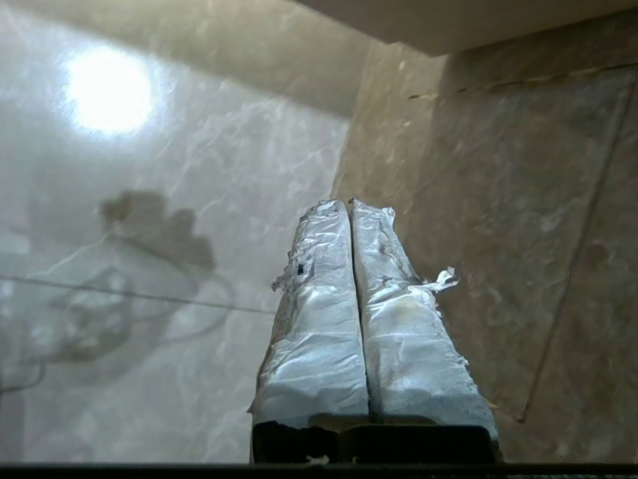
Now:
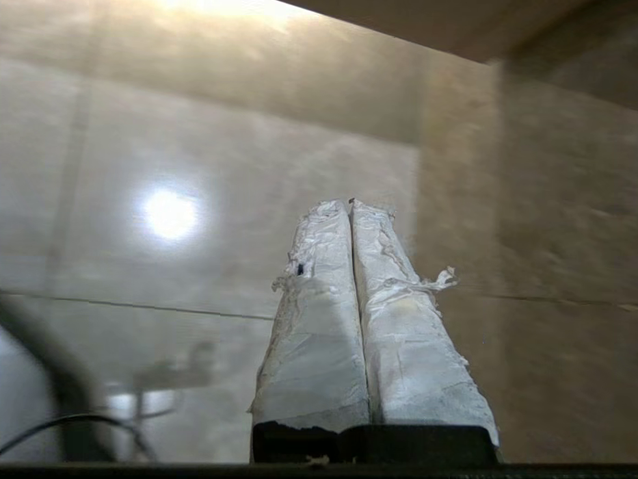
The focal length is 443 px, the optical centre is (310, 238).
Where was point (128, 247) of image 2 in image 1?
out of view
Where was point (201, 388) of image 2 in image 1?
[69, 364]
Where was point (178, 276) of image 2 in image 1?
[45, 245]
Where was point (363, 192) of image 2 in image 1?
[280, 168]
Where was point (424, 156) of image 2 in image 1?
[353, 135]
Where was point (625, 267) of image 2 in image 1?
[503, 357]
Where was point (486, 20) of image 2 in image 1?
[436, 13]
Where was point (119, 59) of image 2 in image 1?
out of view
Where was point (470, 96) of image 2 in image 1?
[412, 83]
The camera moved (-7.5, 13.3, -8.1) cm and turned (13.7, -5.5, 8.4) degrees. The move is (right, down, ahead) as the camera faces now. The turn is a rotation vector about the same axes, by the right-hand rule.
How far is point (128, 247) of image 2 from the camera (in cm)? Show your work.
In image 1: out of view, so can't triangulate
Depth by eye ≈ 61.9 cm
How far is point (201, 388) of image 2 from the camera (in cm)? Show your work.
In image 1: (69, 364)
Lens distortion: small
With the camera's turn undone = (69, 364) rotated by (-13.7, 5.5, -8.4) degrees = (128, 515)
Disparity in y = 515 − 388 = 127 px
Pixels from centre = 515 − 238 = 277 px
Depth = (focal length × move down − pixels from centre × move ahead) / disparity = (443 × 13.3 − 277 × (-8.1)) / 127 = (5891.9 − (-2243.7)) / 127 = 8135.6 / 127 = 64.1 cm
